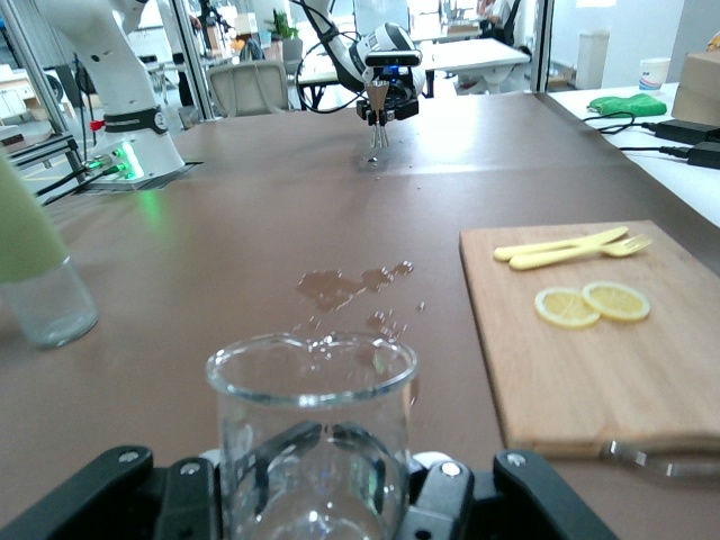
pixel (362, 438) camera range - 4.0 inches
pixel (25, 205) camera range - 16.6 inches
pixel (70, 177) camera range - 36.7 inches
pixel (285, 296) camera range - 20.2 inches
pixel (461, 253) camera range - 21.6 inches
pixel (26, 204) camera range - 16.6 inches
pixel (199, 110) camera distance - 62.6 inches
